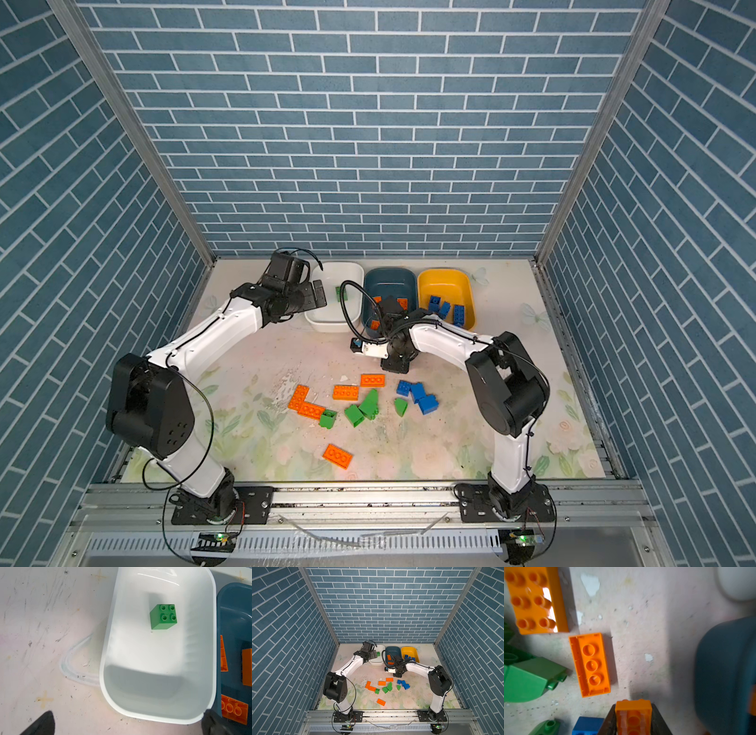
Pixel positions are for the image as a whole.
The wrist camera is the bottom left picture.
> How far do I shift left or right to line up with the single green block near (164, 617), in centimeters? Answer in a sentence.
Lining my fingers up with the single green block near (164, 617) takes a sideways move of 6.3 cm right.
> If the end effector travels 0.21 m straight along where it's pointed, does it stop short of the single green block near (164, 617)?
nope
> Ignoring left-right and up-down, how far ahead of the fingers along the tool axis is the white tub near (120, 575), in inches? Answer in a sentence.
Along where the gripper points, the separation between its tips and the white tub near (120, 575) is 6.9 in.
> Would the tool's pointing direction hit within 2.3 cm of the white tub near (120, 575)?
nope
